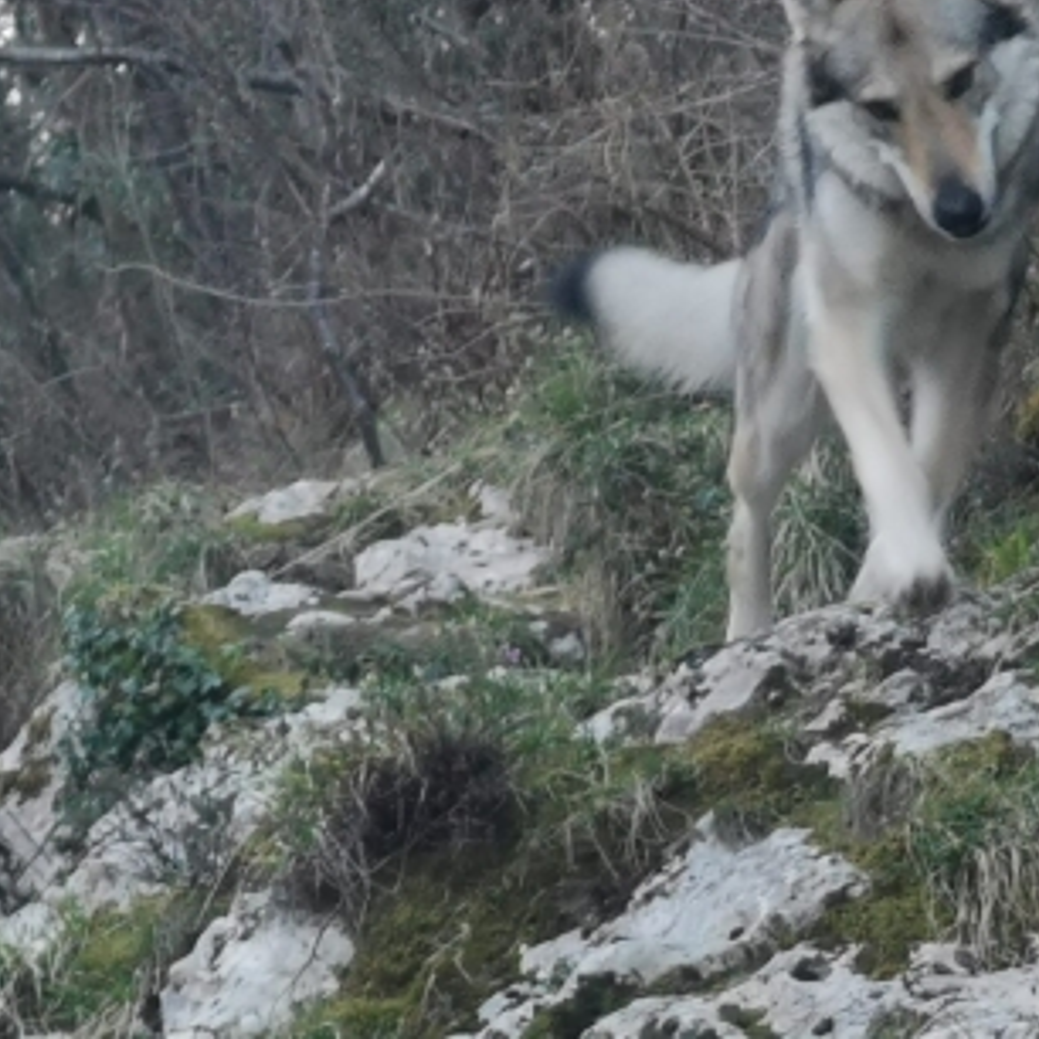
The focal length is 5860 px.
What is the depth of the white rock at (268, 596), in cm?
1629.7
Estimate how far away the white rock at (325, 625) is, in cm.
1587.1
